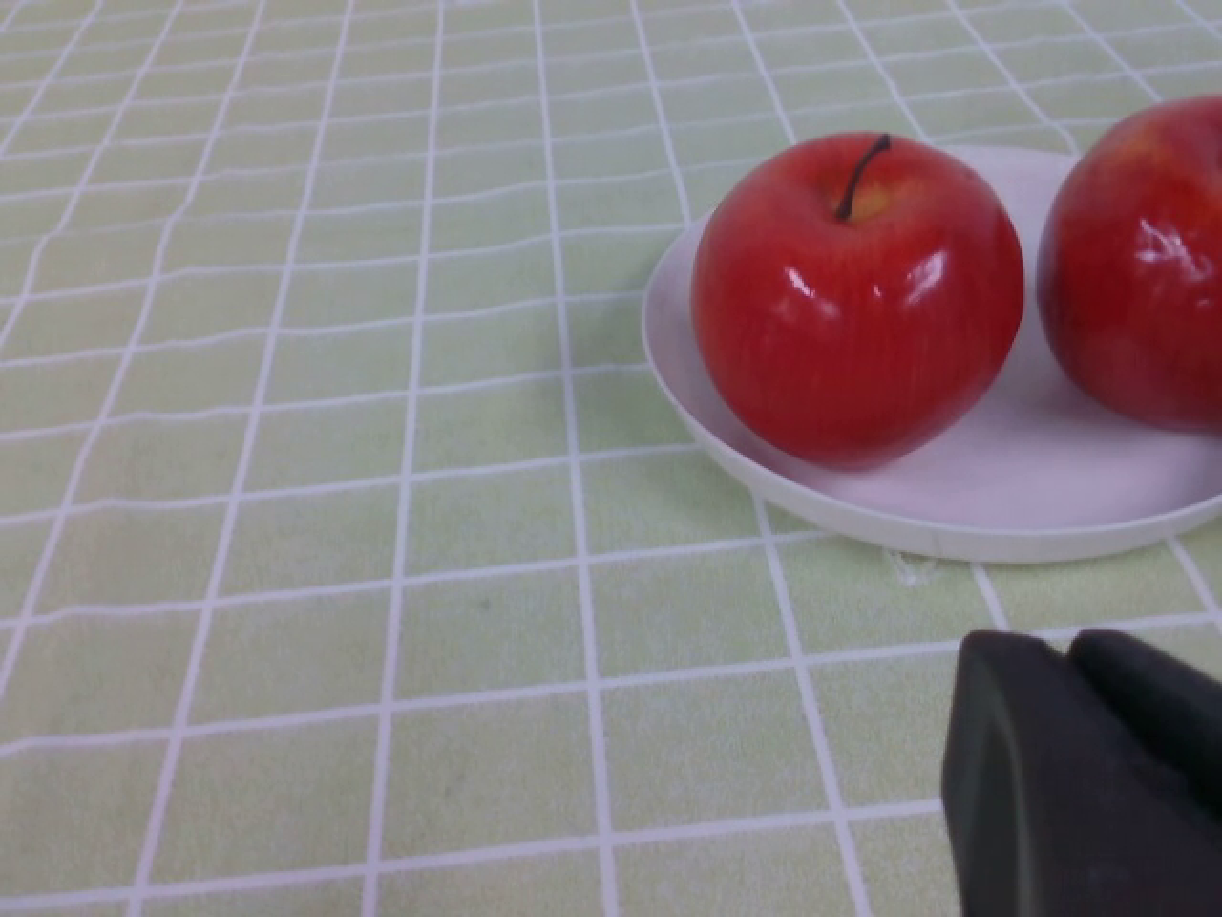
Q1. How wide does the hand have to open to take the apple at 858,295? No need to be exact. Answer in a sentence.
A1. The real-world width of the apple at 858,295 is close to 8 cm.

Q2. Roughly how far is the white plate at 993,505 from the apple at 858,295 in the actual scene? No need to be exact. Answer in a sentence.
A2. The Euclidean distance from the white plate at 993,505 to the apple at 858,295 measures 7 cm.

